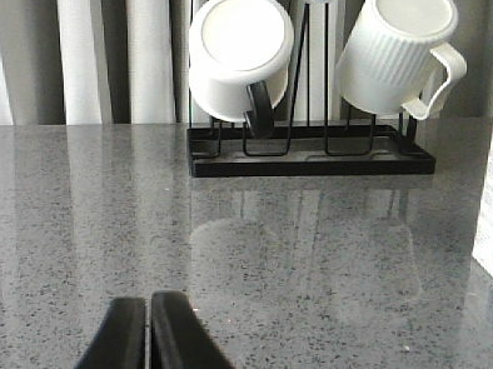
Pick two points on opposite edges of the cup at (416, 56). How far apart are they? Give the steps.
Actual size ≈ 9.9 cm
Endpoints: (353, 28), (462, 76)
Size in the image = √((462 - 353)² + (76 - 28)²) = 119 px
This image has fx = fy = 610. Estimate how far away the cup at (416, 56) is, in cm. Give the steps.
Depth = focal length · actual size / size in the image = 610 · 9.9 / 119 = 50.7 cm
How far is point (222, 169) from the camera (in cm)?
57.2
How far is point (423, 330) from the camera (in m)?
0.33
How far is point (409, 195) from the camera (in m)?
0.52
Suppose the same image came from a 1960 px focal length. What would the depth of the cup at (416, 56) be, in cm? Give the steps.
Depth = focal length · actual size / size in the image = 1960 · 9.9 / 119 = 163.1 cm
